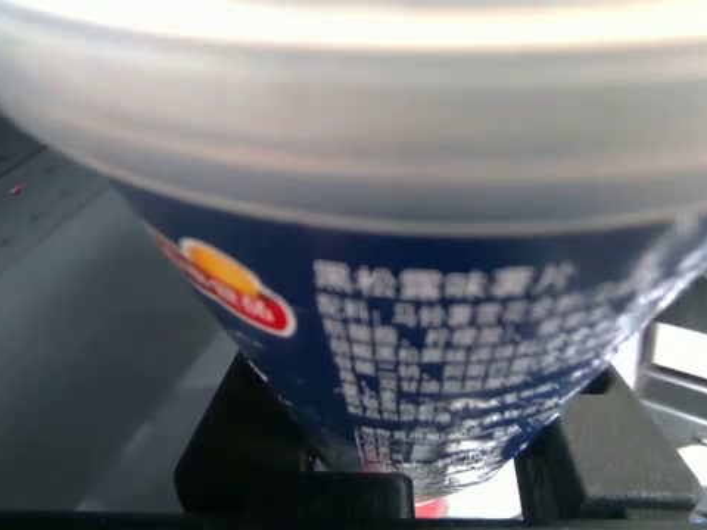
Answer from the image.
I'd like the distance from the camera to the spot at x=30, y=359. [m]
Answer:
0.268m
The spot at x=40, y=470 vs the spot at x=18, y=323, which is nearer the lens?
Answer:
the spot at x=40, y=470
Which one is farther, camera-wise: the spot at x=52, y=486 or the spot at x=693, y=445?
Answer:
the spot at x=693, y=445
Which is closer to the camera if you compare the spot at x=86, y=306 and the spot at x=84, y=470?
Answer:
the spot at x=84, y=470
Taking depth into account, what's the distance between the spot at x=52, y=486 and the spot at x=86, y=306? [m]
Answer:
0.103m
